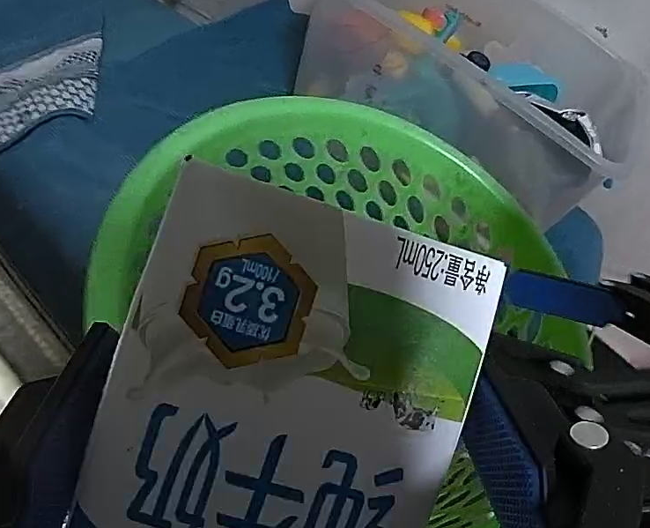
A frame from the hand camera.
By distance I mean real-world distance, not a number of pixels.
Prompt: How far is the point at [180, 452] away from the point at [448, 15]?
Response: 27.2 inches

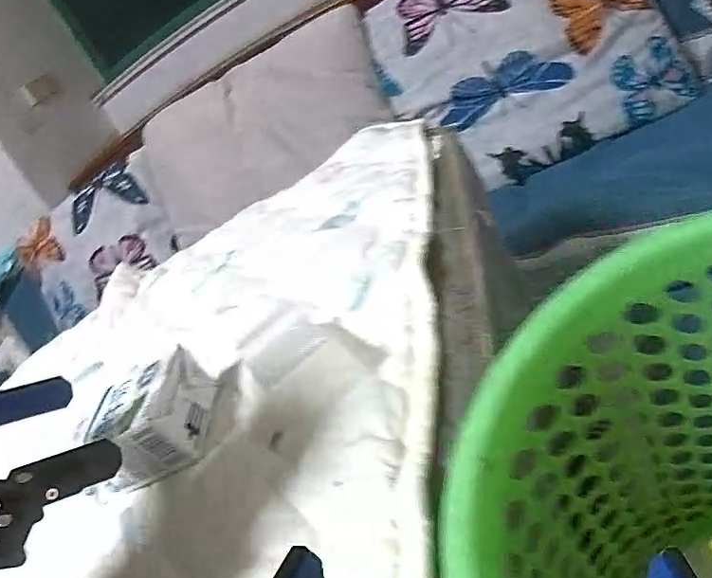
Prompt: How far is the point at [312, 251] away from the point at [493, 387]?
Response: 10.2 inches

